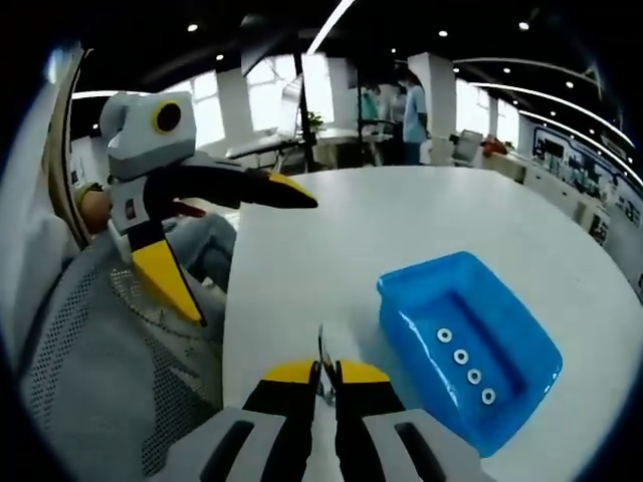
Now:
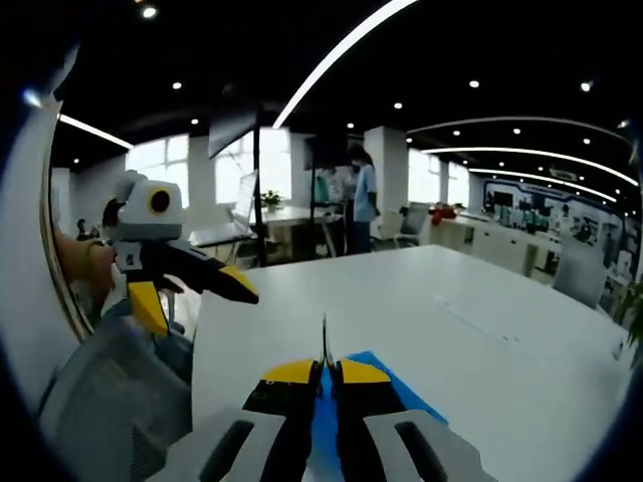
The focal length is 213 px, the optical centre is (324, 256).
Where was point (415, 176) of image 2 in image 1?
[463, 107]
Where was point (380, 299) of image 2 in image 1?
[453, 208]
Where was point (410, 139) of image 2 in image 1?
[457, 69]
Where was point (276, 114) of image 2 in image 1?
[311, 40]
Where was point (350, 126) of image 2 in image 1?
[393, 51]
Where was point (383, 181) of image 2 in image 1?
[431, 106]
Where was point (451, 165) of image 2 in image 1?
[501, 102]
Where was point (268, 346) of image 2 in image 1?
[330, 249]
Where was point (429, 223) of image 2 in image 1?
[480, 154]
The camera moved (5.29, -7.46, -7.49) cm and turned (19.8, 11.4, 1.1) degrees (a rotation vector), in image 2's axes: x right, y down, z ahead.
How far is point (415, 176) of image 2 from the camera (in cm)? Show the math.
Same point in image 1: (463, 107)
Lens distortion: too large to triangulate
Depth ~ 466.7 cm
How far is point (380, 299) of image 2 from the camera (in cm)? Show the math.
Same point in image 1: (453, 208)
Lens distortion: too large to triangulate
Depth ~ 54.0 cm
